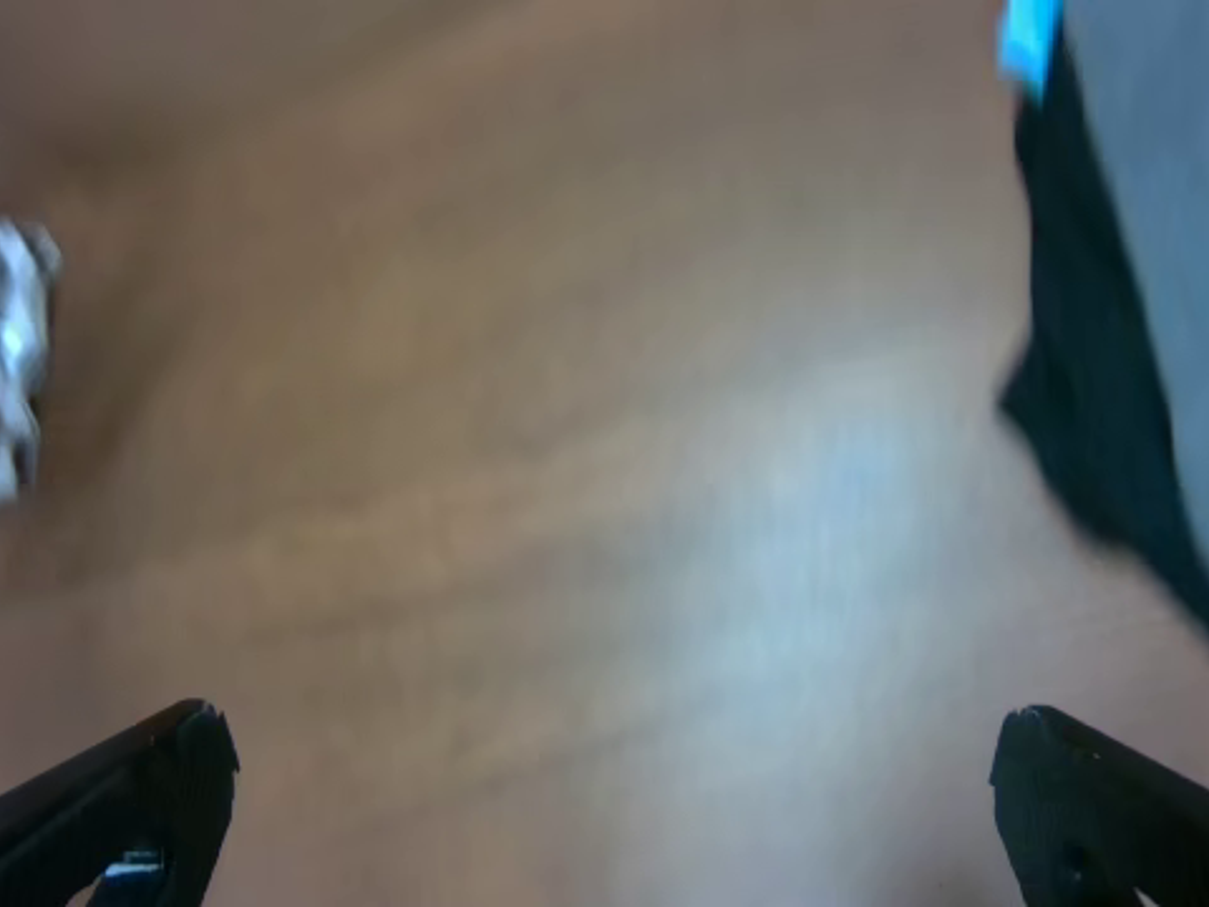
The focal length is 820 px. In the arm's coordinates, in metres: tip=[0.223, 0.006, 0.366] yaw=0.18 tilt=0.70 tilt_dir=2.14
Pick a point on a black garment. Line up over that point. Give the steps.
Black garment: at (1081, 401)
Going straight down, the gripper lands at: (823, 652)
Error right in the image ≈ 0.136 m
Error up in the image ≈ 0.128 m
Image right, in the arm's axes = (cos(yaw), sin(yaw)) = (cos(0.18), sin(0.18)) = (0.984, 0.179)
Image up, in the arm's axes = (-sin(yaw), cos(yaw)) = (-0.179, 0.984)
Move = error right × image right + error up × image up = 0.136 × (0.984, 0.179) + 0.128 × (-0.179, 0.984) = (0.111, 0.150) m
Goal = tip + move = (0.223, 0.006) + (0.111, 0.150) = (0.334, 0.156) m
Distance to move = √(0.111² + 0.150²) = 0.187 m
Lined up to begin with (within 0.02 m)? 0.187 ≥ 0.02, so no
